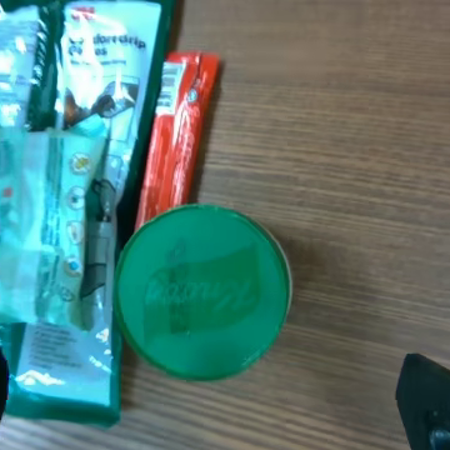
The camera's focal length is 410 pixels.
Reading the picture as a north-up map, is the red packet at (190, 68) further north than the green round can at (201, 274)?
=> Yes.
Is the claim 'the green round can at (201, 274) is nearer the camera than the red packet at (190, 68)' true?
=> Yes.
